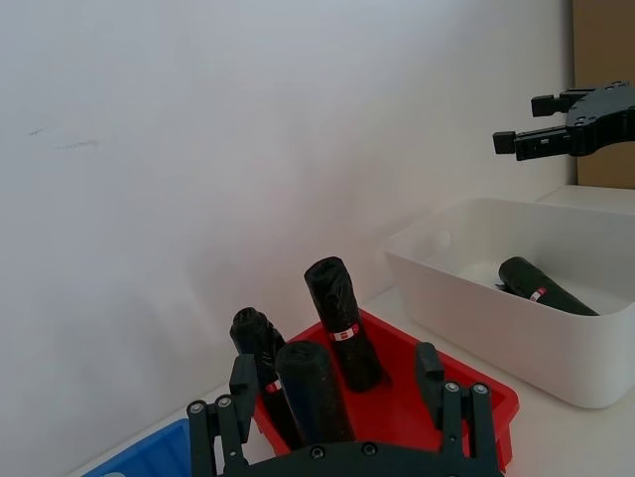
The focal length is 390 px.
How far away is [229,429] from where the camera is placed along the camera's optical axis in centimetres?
14.5

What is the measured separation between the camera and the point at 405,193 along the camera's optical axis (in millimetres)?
629

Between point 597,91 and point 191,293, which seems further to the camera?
point 191,293

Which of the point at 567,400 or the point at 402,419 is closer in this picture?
the point at 567,400

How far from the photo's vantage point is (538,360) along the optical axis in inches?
13.95

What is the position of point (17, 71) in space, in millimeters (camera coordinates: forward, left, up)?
(375, 292, 156)

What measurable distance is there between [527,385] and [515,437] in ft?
0.208

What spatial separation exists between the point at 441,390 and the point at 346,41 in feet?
1.649

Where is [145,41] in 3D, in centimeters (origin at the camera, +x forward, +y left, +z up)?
(42.3, 18.9, 20.9)

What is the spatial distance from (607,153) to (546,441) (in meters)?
0.618

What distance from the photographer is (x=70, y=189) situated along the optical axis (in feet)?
1.346

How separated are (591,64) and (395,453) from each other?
0.836 m

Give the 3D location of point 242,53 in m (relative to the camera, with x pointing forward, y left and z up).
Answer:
(0.474, 0.093, 0.219)

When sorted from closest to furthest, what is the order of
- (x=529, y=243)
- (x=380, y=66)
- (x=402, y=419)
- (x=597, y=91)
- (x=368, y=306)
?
(x=597, y=91), (x=402, y=419), (x=529, y=243), (x=380, y=66), (x=368, y=306)

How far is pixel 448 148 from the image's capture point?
65.7cm

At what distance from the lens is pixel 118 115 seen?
0.422 metres

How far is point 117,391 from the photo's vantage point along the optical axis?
464 mm

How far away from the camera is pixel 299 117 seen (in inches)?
20.56

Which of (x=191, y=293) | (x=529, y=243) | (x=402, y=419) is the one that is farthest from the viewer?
(x=529, y=243)

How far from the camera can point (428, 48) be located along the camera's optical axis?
0.602 meters

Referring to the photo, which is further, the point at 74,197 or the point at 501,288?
the point at 501,288

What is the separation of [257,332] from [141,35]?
34.0 cm

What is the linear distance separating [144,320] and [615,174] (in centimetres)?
83.5
